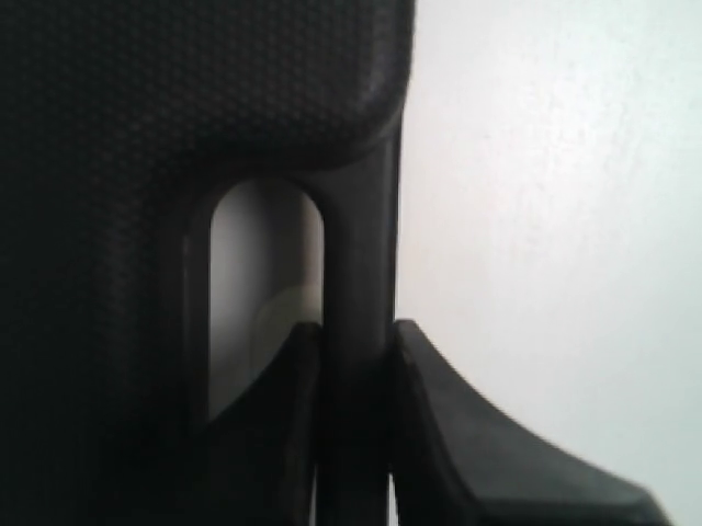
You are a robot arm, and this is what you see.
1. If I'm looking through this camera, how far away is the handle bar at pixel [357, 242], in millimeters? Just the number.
96
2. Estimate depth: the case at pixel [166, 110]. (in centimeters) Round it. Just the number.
8
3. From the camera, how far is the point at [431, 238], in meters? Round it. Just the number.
0.14
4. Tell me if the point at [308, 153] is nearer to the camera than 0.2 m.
Yes.
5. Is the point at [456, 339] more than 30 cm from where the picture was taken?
No.
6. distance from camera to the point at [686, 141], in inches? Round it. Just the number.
5
